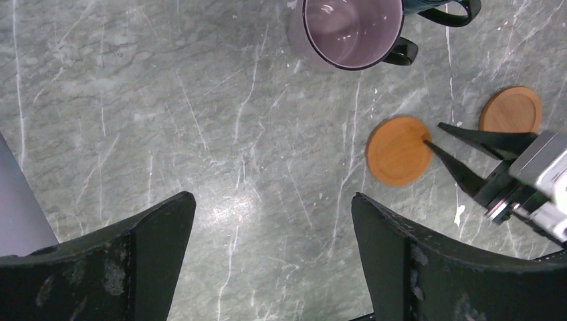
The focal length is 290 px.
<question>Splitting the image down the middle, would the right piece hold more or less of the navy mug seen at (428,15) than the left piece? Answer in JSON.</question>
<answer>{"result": "more"}</answer>
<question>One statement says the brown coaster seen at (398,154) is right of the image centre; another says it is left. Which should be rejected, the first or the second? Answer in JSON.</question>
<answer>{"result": "the second"}</answer>
